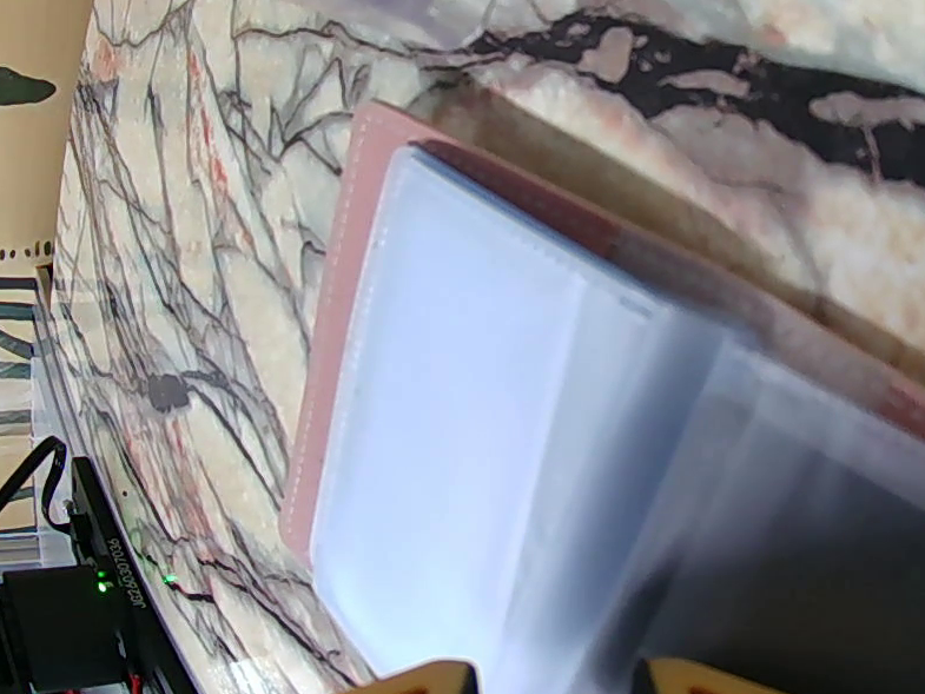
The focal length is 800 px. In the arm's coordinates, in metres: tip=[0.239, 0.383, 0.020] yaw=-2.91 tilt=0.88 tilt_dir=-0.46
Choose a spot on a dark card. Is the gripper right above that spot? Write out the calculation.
Dark card: pixel (885, 607)
Going straight down, the gripper lands at: (648, 597)
Gap right in the picture ≈ 0.034 m
Gap up in the picture ≈ 0.005 m
Picture right, in the arm's axes = (cos(yaw), sin(yaw)) = (cos(-2.91), sin(-2.91)) = (-0.973, -0.230)
Picture up, in the arm's axes = (-sin(yaw), cos(yaw)) = (0.230, -0.973)
Move = gap right × picture right + gap up × picture up = 0.034 × (-0.973, -0.230) + 0.005 × (0.230, -0.973) = (-0.032, -0.013) m
New position = tip + move = (0.239, 0.383) + (-0.032, -0.013) = (0.207, 0.370) m
Distance to move = √((-0.032)² + (-0.013)²) = 0.035 m
Lined up (within 0.02 m)? 0.035 ≥ 0.02, so no
